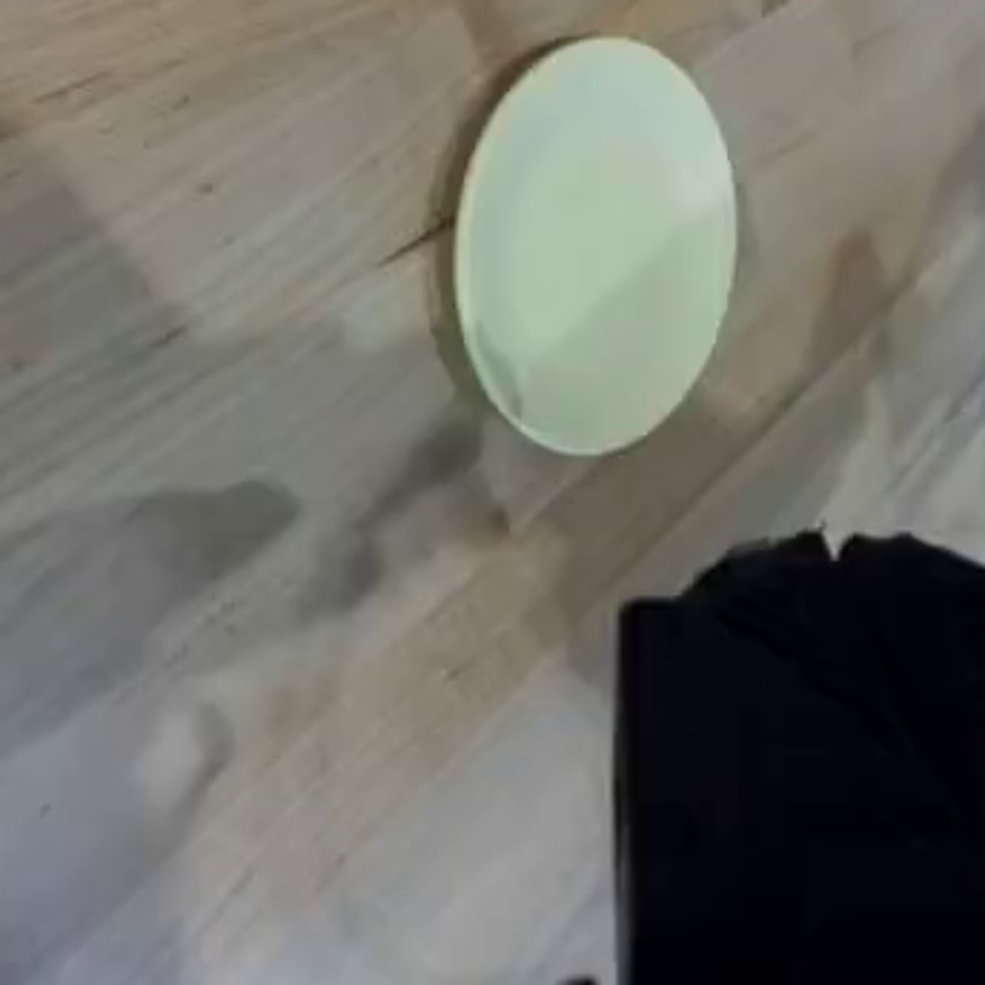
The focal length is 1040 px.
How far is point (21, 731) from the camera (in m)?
0.211
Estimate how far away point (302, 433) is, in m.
0.244
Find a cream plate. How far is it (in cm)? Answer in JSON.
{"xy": [597, 241], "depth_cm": 29.8}
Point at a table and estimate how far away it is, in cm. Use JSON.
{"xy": [32, 531], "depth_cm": 20.4}
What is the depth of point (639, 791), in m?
0.131
